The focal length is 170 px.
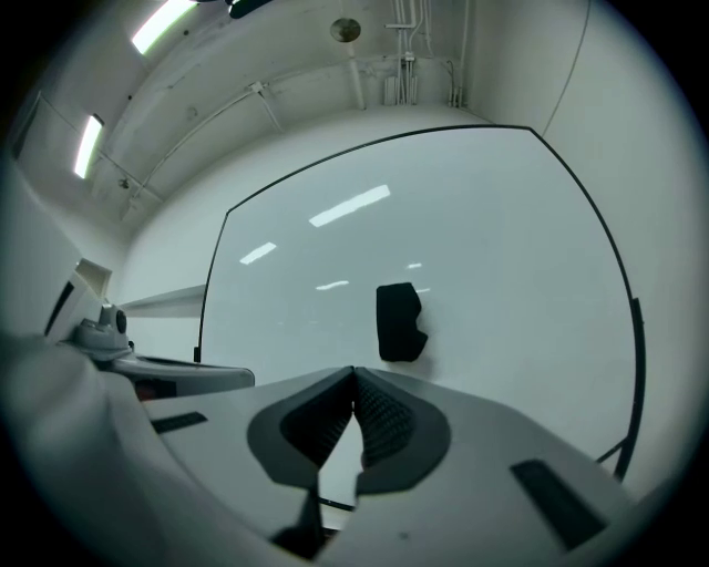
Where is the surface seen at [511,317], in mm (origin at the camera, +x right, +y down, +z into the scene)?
(234, 53, 197)

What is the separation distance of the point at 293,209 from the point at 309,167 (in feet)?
0.59

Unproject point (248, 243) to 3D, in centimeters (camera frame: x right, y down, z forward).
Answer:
(-32.8, -11.9, 45.2)

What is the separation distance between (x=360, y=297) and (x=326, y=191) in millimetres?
302

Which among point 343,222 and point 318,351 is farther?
point 343,222

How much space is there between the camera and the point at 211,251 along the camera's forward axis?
0.78m

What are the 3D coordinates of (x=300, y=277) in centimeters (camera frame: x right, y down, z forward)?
(-11.7, -1.0, 34.1)

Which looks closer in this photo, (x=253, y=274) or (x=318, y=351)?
(x=318, y=351)

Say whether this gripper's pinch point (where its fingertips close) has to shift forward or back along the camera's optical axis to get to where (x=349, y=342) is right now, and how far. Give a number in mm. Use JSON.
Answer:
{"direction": "forward", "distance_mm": 161}

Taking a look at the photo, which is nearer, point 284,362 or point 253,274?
point 284,362

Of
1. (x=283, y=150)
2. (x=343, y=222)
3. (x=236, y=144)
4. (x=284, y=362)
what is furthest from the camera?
(x=236, y=144)

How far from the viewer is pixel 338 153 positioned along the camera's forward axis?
0.45 metres

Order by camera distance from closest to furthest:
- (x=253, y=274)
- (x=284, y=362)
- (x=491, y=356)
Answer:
1. (x=491, y=356)
2. (x=284, y=362)
3. (x=253, y=274)

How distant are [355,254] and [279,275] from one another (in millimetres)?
184

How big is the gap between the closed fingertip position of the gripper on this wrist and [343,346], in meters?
0.17

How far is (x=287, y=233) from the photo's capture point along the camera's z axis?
39.9cm

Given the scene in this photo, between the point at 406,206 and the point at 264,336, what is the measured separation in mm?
405

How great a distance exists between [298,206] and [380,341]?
0.40m

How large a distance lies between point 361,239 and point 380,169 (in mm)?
207

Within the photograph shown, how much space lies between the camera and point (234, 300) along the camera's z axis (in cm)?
40.0

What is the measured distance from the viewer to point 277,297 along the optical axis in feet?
1.14

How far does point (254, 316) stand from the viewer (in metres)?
0.36

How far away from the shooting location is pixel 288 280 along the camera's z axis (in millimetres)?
350

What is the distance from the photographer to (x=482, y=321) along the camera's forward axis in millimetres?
212

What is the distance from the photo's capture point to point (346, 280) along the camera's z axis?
0.999ft

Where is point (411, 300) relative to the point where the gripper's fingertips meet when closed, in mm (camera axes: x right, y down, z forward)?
(85, -27, 122)

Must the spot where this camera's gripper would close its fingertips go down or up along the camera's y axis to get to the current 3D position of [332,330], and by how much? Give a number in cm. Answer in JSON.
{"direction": "down", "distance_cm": 3.2}
